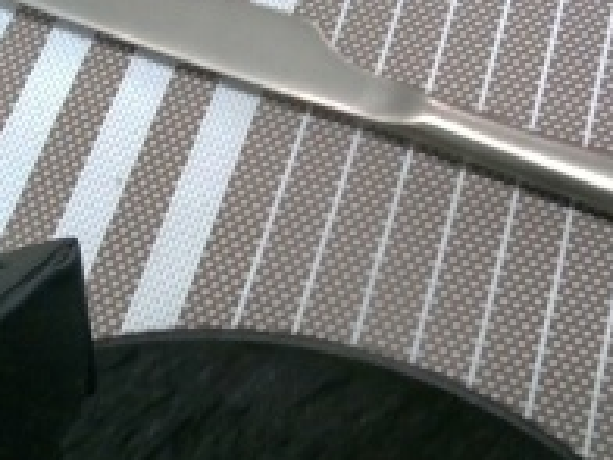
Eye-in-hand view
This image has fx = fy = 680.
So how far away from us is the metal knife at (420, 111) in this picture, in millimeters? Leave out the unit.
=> 151
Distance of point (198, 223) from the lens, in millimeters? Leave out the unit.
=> 154
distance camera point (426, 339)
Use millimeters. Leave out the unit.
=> 142
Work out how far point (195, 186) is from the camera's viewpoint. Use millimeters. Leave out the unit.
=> 157
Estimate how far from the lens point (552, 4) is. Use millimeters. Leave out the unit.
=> 161
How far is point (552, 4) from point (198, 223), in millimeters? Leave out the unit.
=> 100
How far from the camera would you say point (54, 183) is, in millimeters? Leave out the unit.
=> 161
